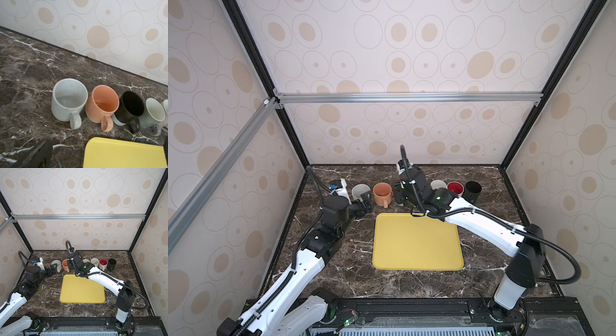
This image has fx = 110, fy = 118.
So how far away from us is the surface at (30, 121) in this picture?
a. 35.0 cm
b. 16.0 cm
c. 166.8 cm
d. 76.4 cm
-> a
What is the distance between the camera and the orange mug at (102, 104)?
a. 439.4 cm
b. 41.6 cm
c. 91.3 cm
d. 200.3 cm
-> b
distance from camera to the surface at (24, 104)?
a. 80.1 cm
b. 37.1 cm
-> b
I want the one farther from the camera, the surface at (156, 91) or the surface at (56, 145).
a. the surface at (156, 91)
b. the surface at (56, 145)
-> a
